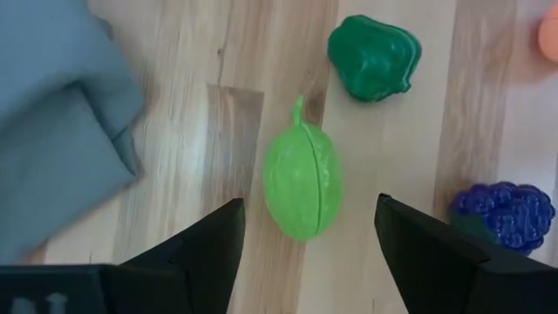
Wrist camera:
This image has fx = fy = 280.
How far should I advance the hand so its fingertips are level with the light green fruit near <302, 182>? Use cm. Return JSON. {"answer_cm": 4.6}
